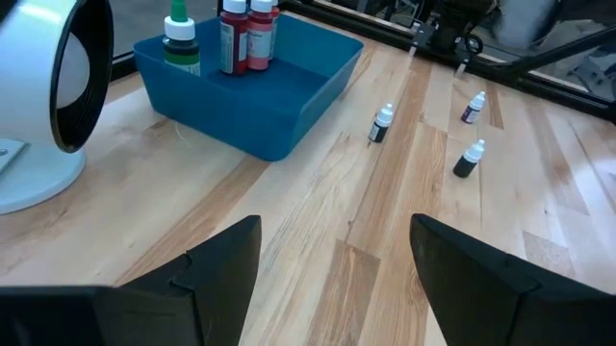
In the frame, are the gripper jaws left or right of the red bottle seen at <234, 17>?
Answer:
Right
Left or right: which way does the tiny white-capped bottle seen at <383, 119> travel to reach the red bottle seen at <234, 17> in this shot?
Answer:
Left
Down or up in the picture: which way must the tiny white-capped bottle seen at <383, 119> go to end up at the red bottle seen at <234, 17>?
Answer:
Up
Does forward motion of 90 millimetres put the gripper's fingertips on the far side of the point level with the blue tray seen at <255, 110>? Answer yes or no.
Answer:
No
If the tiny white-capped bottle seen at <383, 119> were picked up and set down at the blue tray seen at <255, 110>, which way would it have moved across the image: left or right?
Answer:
Left
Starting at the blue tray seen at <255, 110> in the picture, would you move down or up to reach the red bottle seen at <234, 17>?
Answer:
Up
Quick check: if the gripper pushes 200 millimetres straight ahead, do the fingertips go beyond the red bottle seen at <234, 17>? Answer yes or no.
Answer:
No
